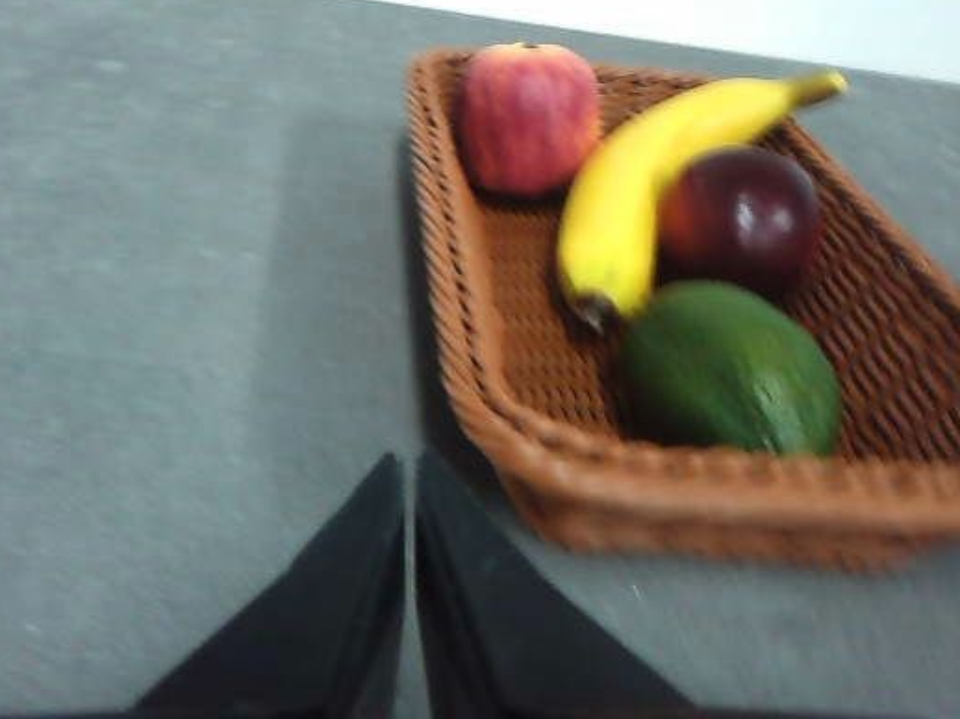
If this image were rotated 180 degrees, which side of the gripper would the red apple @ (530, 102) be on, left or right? left
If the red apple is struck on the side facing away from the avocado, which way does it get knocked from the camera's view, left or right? right
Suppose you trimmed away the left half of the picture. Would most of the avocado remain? yes
